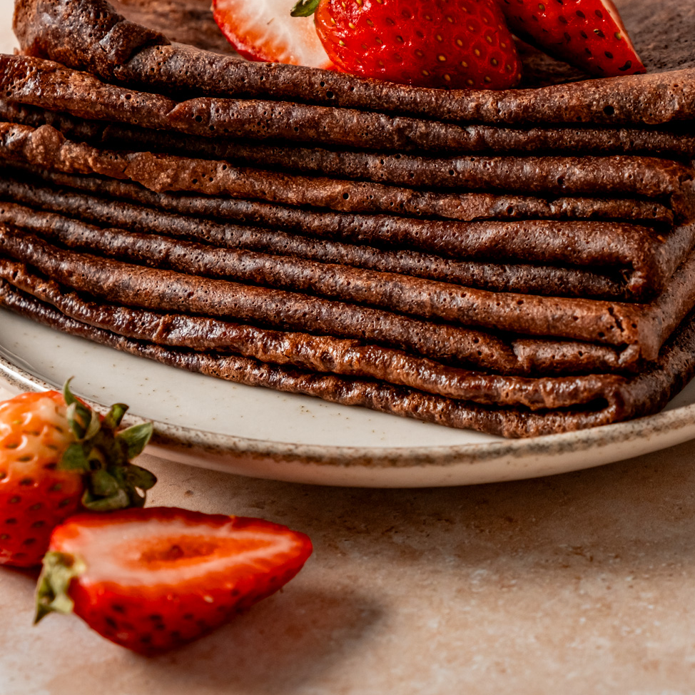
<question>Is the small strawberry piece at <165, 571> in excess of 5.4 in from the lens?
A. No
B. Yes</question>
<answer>B</answer>
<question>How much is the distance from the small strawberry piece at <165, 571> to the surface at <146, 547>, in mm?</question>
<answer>5 mm</answer>
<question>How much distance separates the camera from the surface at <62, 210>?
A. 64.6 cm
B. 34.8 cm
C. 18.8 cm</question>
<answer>B</answer>
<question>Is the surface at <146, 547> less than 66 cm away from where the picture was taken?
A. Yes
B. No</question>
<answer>A</answer>
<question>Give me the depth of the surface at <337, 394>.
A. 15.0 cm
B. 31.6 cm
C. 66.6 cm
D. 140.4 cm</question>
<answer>B</answer>
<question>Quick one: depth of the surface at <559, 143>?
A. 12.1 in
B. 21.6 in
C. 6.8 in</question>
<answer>A</answer>
